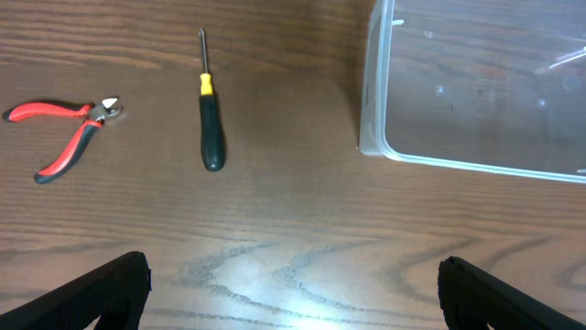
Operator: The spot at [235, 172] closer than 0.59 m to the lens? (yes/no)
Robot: Yes.
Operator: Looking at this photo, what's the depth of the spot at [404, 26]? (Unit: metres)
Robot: 0.329
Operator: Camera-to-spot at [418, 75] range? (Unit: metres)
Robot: 0.328
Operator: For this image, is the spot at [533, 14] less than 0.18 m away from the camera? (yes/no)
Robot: No.
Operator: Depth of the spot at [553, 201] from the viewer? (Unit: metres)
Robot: 0.330
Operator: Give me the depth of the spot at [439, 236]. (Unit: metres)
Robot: 0.322
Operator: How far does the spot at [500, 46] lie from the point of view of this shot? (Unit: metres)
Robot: 0.335
